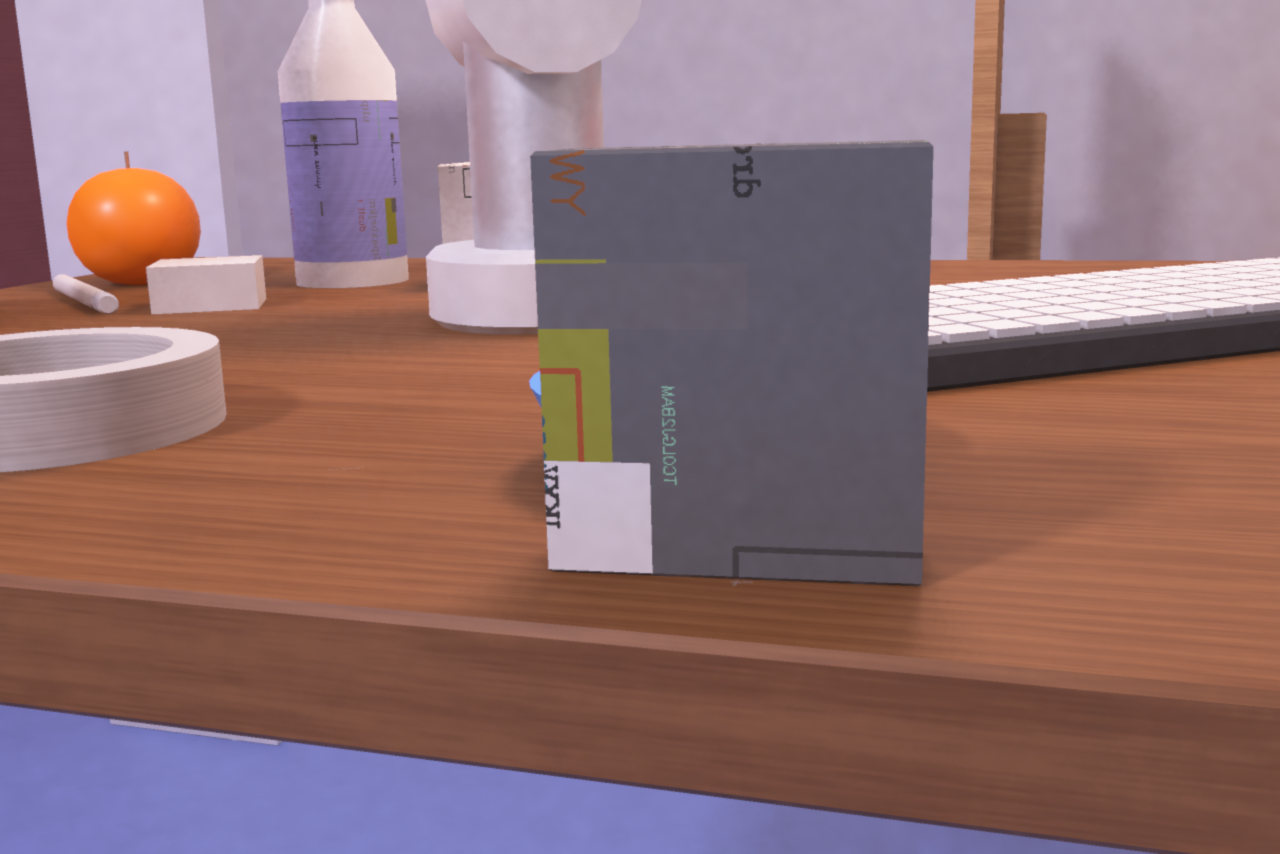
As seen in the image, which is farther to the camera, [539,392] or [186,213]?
[186,213]

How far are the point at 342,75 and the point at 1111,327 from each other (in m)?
0.460

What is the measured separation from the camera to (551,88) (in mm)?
547

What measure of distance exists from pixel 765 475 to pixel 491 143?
13.99 inches

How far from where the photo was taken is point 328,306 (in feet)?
2.168

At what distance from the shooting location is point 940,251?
9.431 feet

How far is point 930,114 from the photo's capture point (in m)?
2.815

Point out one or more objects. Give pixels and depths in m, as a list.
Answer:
- block [206,284]: 0.651 m

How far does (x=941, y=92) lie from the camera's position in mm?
2797

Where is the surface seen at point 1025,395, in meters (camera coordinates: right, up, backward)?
(0.123, 0.010, -0.403)

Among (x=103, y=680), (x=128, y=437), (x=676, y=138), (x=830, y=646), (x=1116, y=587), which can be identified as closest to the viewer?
(x=830, y=646)

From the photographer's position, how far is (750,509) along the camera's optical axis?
241mm

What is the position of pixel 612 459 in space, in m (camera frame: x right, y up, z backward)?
(-0.005, -0.006, -0.244)

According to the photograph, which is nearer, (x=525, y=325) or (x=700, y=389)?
(x=700, y=389)

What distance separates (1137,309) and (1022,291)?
0.212ft

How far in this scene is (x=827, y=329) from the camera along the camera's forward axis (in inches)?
9.08

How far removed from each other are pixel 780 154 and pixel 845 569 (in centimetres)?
7.8

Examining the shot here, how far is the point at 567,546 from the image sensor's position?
0.821ft
